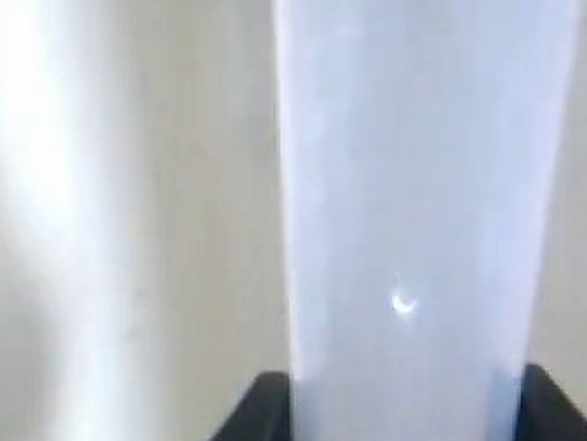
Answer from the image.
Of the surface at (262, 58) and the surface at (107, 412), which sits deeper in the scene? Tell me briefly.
It would be the surface at (107, 412).
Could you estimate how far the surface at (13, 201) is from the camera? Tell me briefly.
Roughly 252 mm from the viewpoint.
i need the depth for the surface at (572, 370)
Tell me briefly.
Maybe 248 mm.
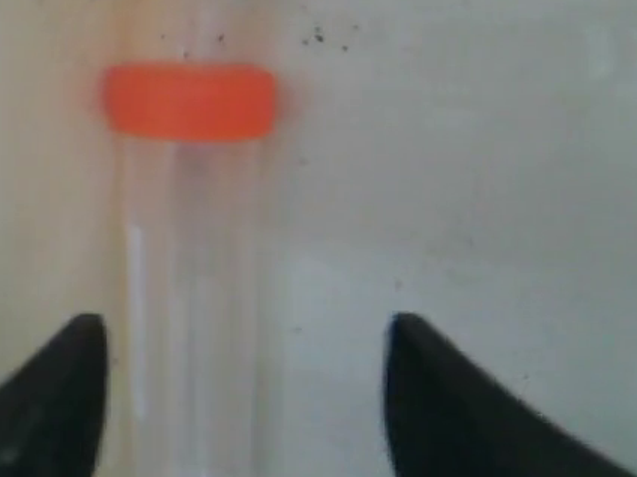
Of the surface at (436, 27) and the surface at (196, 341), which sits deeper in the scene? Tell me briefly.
It would be the surface at (196, 341).
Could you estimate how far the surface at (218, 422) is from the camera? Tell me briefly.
Roughly 178 mm from the viewpoint.
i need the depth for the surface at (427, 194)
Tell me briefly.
Maybe 153 mm.
